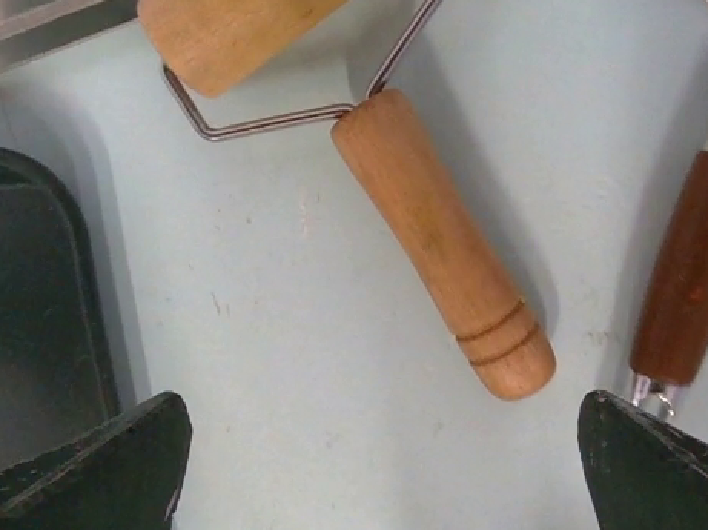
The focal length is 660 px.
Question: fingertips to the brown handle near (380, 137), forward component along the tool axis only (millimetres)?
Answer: Approx. 104 mm.

